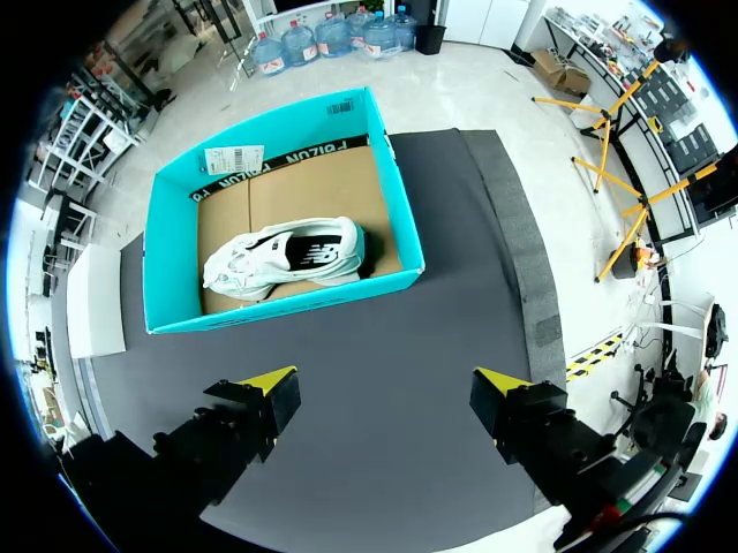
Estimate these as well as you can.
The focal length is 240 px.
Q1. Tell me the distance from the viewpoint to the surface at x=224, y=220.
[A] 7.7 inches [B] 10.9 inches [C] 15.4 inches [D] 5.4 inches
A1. [C]

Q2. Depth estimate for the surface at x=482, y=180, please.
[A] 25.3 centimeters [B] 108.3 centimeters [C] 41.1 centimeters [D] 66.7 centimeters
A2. [C]

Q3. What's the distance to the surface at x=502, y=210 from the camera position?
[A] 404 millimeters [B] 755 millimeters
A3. [A]

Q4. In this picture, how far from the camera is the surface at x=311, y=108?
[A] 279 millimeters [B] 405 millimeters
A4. [A]

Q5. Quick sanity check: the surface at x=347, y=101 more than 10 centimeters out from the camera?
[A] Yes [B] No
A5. [A]

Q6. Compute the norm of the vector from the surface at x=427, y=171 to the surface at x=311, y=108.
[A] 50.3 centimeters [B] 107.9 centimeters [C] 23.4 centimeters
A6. [C]

